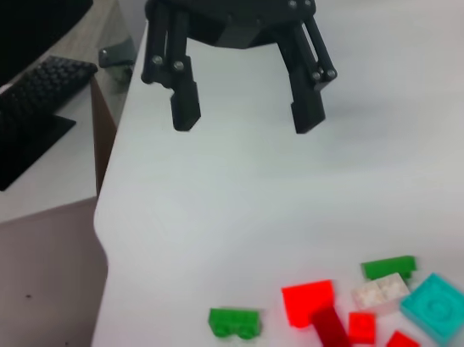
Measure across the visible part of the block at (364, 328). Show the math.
True span ≈ 1.5 cm
Opposite edges: (349, 328), (375, 328)
Span in pixels = 375 - 349 = 26 px
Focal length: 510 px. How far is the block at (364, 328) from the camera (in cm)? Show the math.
Depth = focal length * true span / span in pixels = 510 * 1.5 / 26 = 29.4 cm
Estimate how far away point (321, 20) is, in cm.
56.0
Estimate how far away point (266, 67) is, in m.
0.520
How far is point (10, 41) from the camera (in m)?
0.795
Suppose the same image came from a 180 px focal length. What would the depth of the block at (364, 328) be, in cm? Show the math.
Depth = focal length * true span / span in pixels = 180 * 1.5 / 26 = 10.4 cm
